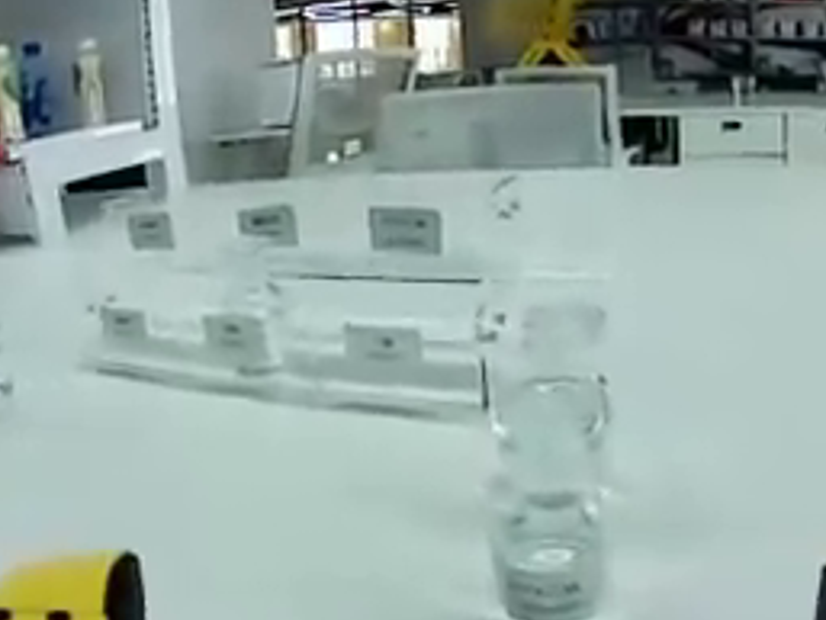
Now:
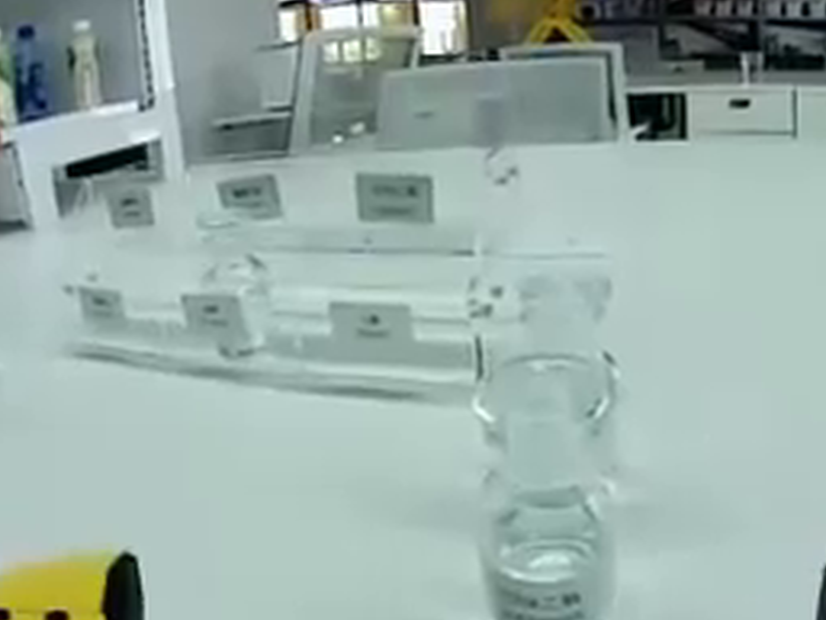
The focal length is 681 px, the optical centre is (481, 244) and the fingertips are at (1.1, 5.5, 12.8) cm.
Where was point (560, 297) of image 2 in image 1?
[560, 323]
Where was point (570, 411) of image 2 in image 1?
[570, 427]
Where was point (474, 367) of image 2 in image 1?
[479, 388]
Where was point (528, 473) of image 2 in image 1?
[533, 480]
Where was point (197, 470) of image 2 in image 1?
[223, 480]
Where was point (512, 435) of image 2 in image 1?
[522, 447]
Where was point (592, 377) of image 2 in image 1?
[589, 397]
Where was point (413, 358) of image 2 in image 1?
[422, 377]
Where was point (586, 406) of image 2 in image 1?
[584, 423]
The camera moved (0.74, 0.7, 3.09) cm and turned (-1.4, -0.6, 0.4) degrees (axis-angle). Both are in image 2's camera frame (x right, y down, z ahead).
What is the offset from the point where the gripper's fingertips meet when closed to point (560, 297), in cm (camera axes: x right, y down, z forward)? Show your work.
Match in image 1: (560, 323)
Lens distortion: small
With the camera's turn undone = (560, 323) rotated by (1.4, 0.6, -0.4) degrees = (568, 306)
Parallax in y = 306 - 297 = 9 px, too small to triangulate
Depth by eye ≈ 25.0 cm
Right of the camera = (x - centre x) * depth / focal length = (560 - 481) * 25.0 / 681 = 2.9 cm
Down from the camera = (y - centre y) * depth / focal length = (297 - 244) * 25.0 / 681 = 1.9 cm
From the fingertips = (right, down, depth) - fingertips = (2.9, 1.9, 25.0) - (1.1, 5.5, 12.8) = (1.8, -3.6, 12.2) cm
Between the fingers? no
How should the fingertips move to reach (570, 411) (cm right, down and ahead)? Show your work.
Match in image 1: (570, 427)
Lens distortion: too large to triangulate
Depth by eye ≈ 17.9 cm
Right of the camera = (x - centre x) * depth / focal length = (570 - 481) * 17.9 / 681 = 2.3 cm
Down from the camera = (y - centre y) * depth / focal length = (411 - 244) * 17.9 / 681 = 4.4 cm
From the fingertips = (right, down, depth) - fingertips = (2.3, 4.4, 17.9) - (1.1, 5.5, 12.8) = (1.2, -1.1, 5.1) cm
Between the fingers? no
